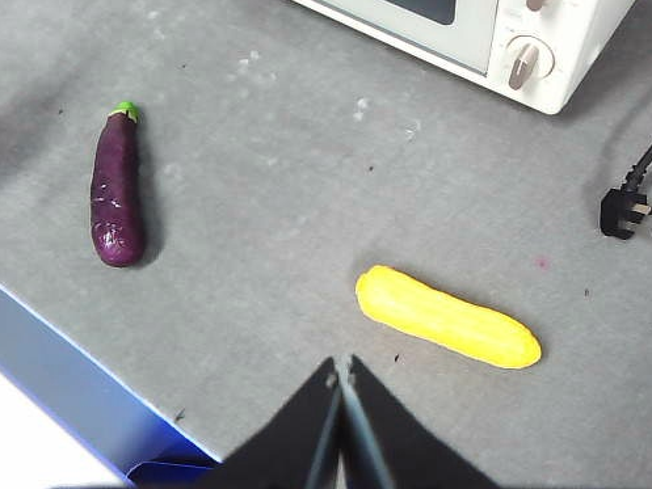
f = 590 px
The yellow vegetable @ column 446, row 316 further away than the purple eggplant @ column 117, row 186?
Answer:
No.
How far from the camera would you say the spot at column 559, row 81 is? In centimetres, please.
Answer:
42.9 centimetres.
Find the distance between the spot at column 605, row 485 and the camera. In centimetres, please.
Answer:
37.4 centimetres.
